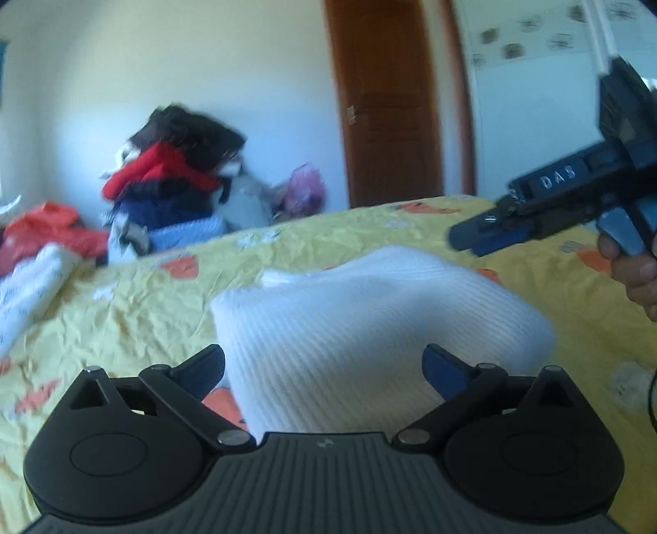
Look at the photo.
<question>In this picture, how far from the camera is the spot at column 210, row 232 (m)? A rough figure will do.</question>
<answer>0.79 meters</answer>
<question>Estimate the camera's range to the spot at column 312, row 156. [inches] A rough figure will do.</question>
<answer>88 inches</answer>
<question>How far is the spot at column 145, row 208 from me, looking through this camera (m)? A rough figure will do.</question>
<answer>1.37 meters</answer>
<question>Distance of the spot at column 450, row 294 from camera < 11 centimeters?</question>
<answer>no</answer>
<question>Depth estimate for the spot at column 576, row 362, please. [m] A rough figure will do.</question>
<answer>0.20 meters</answer>
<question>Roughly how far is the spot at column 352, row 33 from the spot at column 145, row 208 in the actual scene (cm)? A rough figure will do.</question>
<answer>199 centimeters</answer>
